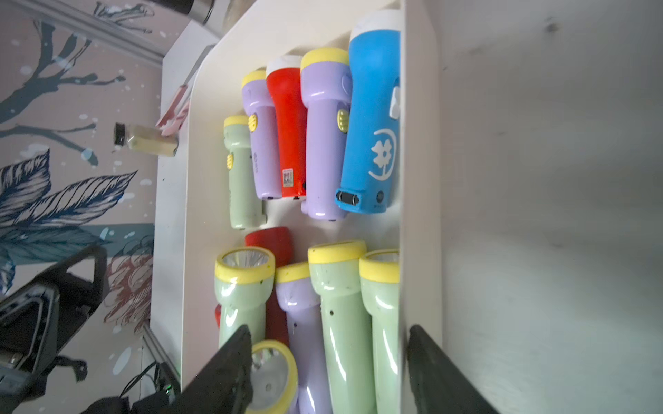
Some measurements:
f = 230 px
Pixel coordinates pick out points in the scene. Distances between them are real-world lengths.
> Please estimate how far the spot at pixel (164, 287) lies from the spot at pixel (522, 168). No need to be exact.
Around 71 cm
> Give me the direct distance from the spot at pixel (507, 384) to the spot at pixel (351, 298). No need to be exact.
Around 9 cm
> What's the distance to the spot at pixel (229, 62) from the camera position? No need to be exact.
Around 21 cm
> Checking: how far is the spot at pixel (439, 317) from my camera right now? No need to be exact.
Around 14 cm
